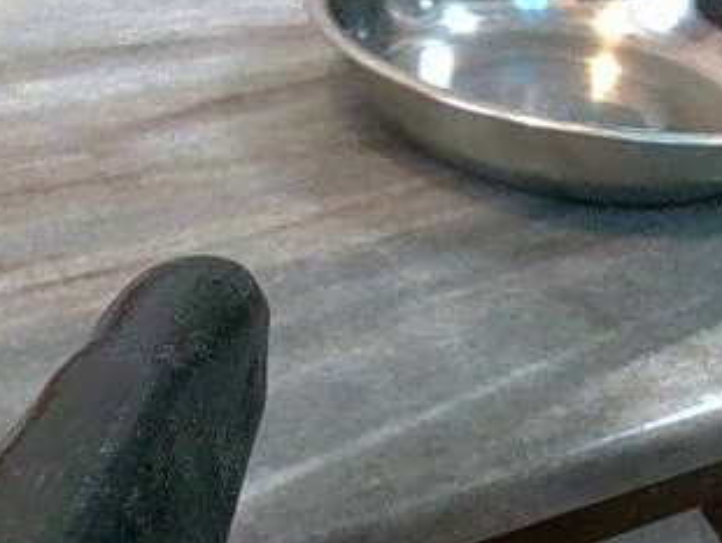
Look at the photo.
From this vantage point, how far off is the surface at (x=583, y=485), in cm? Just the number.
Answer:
17
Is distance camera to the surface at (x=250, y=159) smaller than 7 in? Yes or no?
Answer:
no
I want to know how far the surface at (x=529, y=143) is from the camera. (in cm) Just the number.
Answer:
22
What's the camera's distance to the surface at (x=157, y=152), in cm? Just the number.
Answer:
25
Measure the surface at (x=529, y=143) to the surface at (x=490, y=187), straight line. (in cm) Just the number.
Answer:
3
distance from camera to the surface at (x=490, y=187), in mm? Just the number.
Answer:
246
